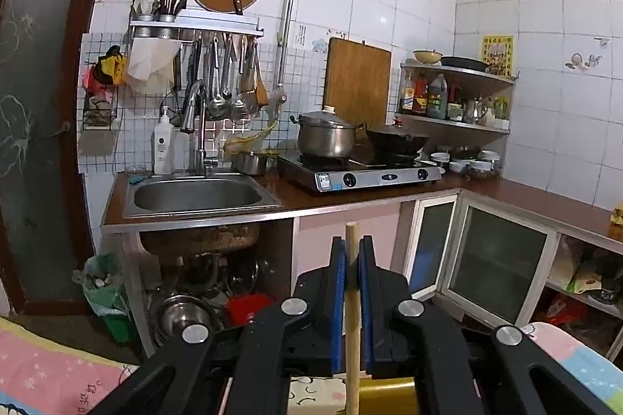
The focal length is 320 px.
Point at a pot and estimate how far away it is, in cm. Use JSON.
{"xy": [326, 139], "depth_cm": 124.2}
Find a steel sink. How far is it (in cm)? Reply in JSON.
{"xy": [198, 196], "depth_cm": 99.7}
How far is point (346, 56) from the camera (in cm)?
163.1
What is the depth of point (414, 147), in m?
1.493
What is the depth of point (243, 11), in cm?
126.2
